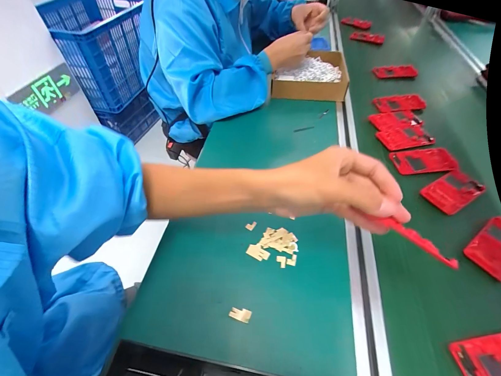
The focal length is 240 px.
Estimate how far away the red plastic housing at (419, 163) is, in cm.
50.1
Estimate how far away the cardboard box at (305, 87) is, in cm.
69.3
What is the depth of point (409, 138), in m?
0.545
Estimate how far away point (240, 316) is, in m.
0.319
